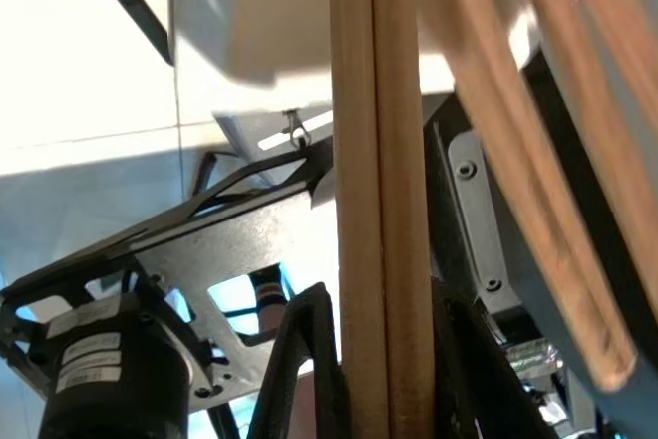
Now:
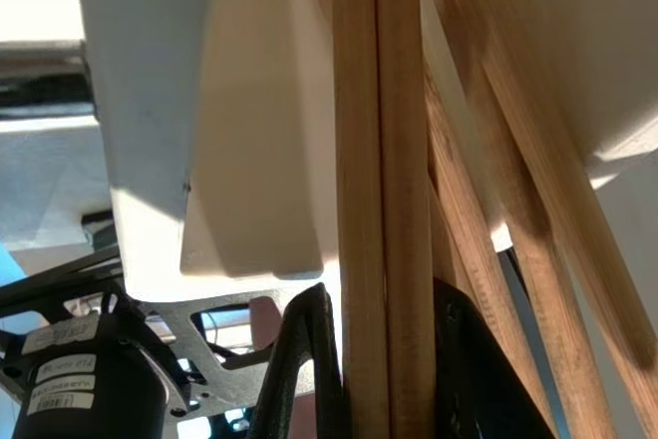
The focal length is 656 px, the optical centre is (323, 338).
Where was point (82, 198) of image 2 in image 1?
[87, 237]
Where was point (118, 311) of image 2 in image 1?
[138, 289]
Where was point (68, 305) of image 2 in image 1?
[89, 287]
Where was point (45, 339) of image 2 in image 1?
[68, 323]
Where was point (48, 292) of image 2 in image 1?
[69, 275]
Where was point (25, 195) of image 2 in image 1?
[32, 237]
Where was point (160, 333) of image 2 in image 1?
[180, 313]
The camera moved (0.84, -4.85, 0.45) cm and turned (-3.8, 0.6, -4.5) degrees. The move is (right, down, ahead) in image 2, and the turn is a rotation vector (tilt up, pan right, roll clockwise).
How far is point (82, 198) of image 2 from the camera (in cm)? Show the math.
Match in image 1: (87, 237)
Lens distortion: small
Corrected for the turn = (87, 237) rotated by (3.8, -0.6, 4.5) degrees = (87, 173)
Parallax in y = 173 − 198 = -25 px
Pixels from centre = 173 − 338 = -165 px
Depth = (focal length × move down − pixels from centre × move ahead) / parallax = (656 × (-4.85) − (-165) × 0.45) / (-25) = (-3181.6 − (-74.25)) / (-25) = -3107.35 / (-25) = 124.3 cm
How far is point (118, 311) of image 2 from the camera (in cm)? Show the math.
Match in image 1: (138, 289)
Lens distortion: small
Corrected for the turn = (138, 289) rotated by (3.8, -0.6, 4.5) degrees = (135, 230)
Parallax in y = 230 − 311 = -81 px
Pixels from centre = 230 − 338 = -108 px
Depth = (focal length × move down − pixels from centre × move ahead) / parallax = (656 × (-4.85) − (-108) × 0.45) / (-81) = (-3181.6 − (-48.6)) / (-81) = -3133 / (-81) = 38.7 cm
